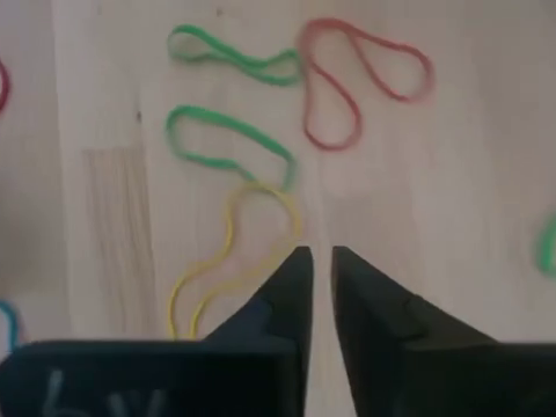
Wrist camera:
depth from camera for pixel (495, 272) Maybe 19.7cm.
Q: distance between pixel (412, 127) and pixel (474, 319)? I get 10.5cm.
I want to know how far pixel (475, 60) is from pixel (86, 309). Close to 24.8cm.
Distance of pixel (122, 239) from the lens? Around 19.7cm.
